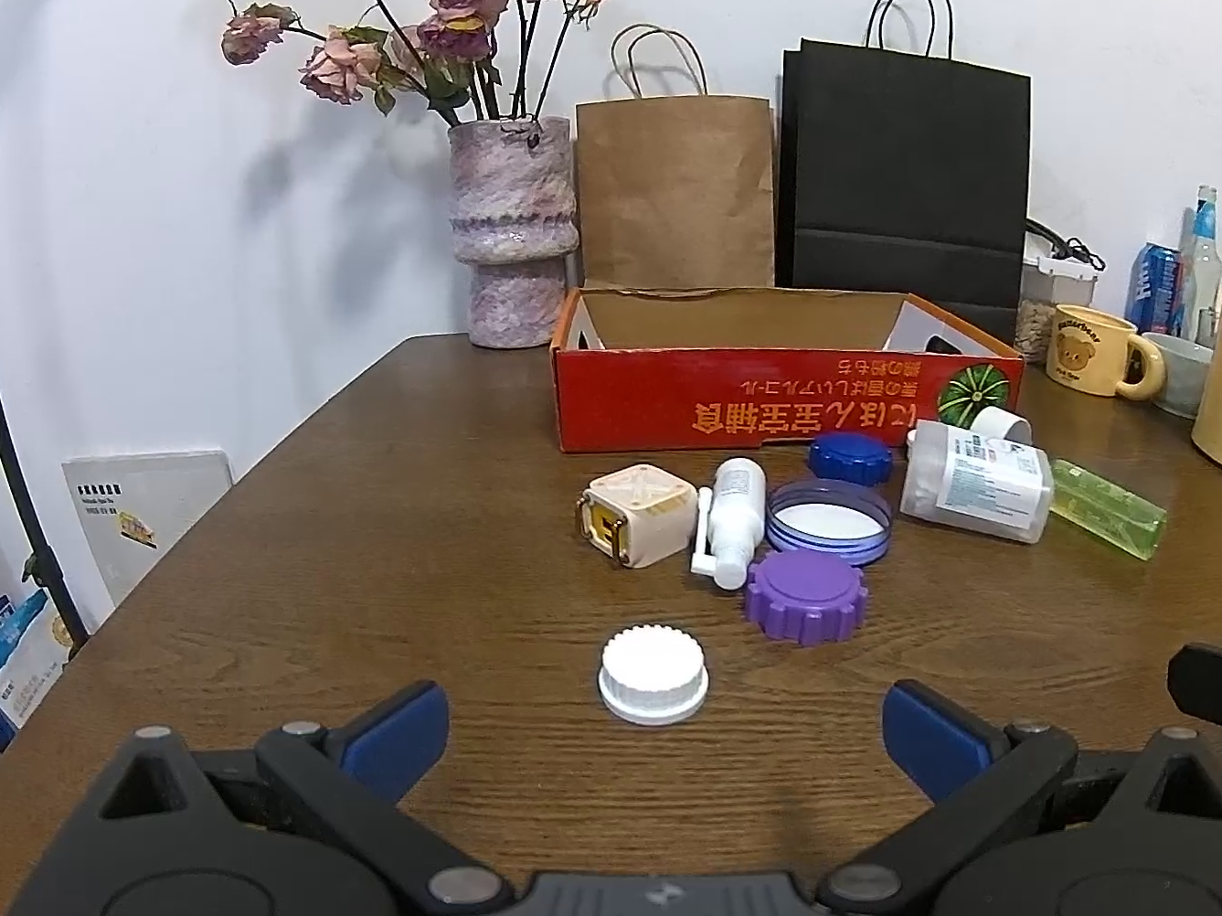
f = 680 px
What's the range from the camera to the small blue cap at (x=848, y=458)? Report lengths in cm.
Roughly 41.1 centimetres.

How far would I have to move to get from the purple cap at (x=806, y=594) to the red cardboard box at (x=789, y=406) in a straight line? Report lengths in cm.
Close to 19.4 centimetres.

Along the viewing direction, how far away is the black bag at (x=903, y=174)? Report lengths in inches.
I'd estimate 23.6 inches.

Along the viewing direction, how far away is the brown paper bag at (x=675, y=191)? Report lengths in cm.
Approximately 65.7 centimetres.

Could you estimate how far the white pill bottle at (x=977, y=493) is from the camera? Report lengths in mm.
That's 344 millimetres.

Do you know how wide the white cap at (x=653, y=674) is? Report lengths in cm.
4.1 centimetres or so.

